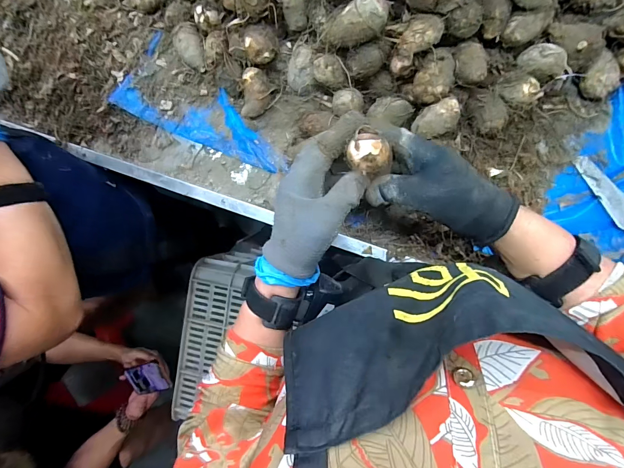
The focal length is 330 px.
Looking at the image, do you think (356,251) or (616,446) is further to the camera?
(356,251)

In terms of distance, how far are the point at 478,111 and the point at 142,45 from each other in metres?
0.513

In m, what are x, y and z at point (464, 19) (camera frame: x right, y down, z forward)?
(0.167, -0.235, 0.368)

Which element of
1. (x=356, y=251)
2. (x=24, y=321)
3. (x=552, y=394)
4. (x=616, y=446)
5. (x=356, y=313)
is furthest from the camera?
(x=356, y=251)

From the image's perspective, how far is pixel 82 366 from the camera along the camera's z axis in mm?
1532

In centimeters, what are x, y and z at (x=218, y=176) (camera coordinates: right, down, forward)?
(-14.7, -9.0, 52.7)

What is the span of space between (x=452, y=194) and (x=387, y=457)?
20.3 cm

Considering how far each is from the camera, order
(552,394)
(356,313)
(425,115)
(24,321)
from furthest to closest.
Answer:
(425,115)
(24,321)
(356,313)
(552,394)

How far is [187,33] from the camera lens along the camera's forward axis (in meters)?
0.498

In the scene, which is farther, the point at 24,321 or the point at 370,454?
the point at 24,321

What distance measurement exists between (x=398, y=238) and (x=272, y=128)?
9.82 inches

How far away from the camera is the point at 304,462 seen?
188mm

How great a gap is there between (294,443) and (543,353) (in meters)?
0.164

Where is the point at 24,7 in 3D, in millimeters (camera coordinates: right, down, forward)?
(-458, -361, 534)

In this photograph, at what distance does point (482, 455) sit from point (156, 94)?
604 millimetres

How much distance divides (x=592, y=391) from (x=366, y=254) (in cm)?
30.0

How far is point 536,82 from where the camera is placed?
39.4 centimetres

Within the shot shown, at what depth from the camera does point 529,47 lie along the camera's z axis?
1.314 feet

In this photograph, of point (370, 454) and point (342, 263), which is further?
point (342, 263)

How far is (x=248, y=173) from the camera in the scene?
51.8cm

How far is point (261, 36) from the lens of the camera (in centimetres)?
43.8

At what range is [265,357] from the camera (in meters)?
0.326

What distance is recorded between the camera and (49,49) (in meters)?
0.542
